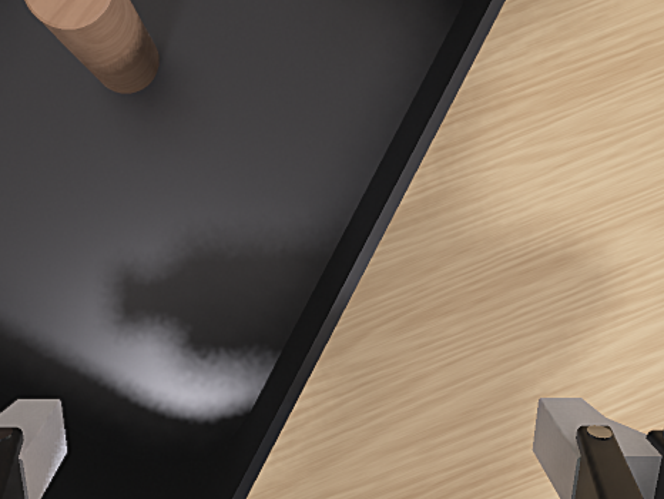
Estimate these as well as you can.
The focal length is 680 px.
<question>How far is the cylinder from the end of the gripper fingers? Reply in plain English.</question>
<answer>About 118 mm straight-line.</answer>
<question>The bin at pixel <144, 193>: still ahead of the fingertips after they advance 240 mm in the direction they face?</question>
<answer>no</answer>
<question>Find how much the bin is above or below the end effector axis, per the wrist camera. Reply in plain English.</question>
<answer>Offset is 29 mm up.</answer>
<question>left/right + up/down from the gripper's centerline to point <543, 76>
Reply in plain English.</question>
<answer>92 mm to the right and 69 mm up, roughly.</answer>
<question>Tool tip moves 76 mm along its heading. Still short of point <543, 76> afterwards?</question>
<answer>yes</answer>
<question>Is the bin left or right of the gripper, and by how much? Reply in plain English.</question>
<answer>Approximately 56 mm to the left.</answer>
